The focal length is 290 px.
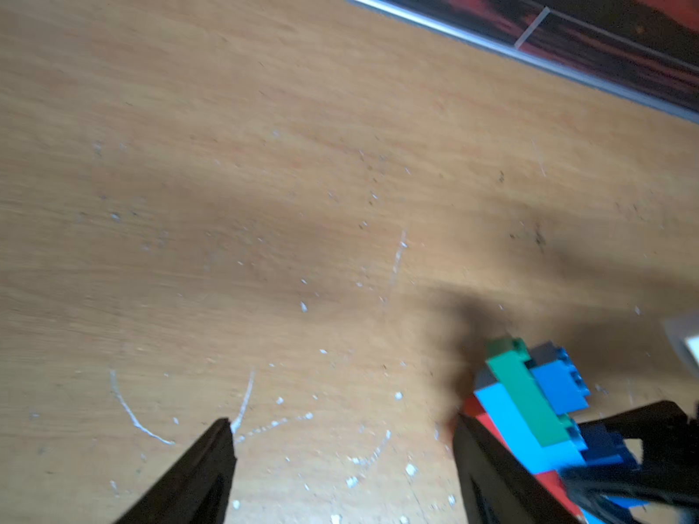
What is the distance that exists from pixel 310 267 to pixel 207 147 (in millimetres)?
139

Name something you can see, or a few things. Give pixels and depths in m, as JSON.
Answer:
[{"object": "heart", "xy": [522, 408], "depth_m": 0.197}]

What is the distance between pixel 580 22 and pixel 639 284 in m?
0.338

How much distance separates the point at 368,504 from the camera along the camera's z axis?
224 mm

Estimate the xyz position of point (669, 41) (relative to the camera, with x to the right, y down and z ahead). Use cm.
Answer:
(44.7, -29.1, 43.3)

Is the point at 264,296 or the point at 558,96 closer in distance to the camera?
the point at 264,296

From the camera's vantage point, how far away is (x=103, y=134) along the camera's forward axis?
24.1 centimetres

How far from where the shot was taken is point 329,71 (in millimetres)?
326

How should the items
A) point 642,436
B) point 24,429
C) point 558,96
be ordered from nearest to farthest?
point 24,429 → point 642,436 → point 558,96

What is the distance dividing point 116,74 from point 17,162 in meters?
0.106

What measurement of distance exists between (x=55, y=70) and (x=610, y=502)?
518 mm

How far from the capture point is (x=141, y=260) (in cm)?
22.4

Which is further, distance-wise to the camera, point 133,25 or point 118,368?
point 133,25

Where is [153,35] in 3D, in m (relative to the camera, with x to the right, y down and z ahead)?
(-0.190, -0.206, 0.278)

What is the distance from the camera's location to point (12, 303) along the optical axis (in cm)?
19.5

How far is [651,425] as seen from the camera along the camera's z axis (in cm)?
21.0

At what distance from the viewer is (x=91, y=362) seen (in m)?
0.199

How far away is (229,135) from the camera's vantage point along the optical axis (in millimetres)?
272
